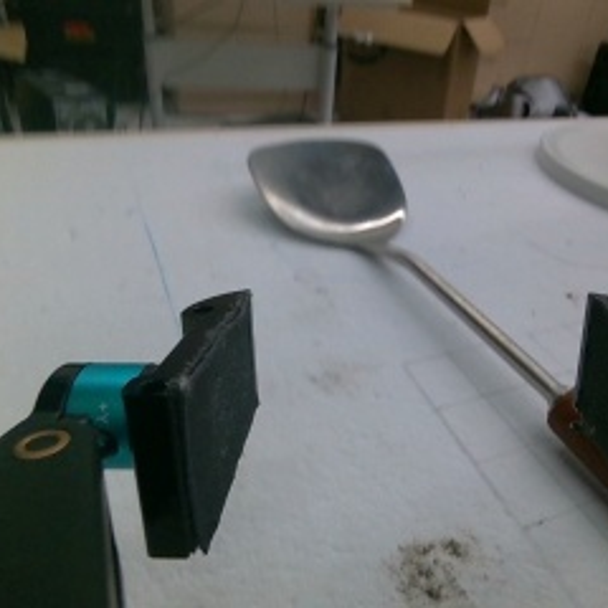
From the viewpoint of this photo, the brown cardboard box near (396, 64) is 225.2 cm away.
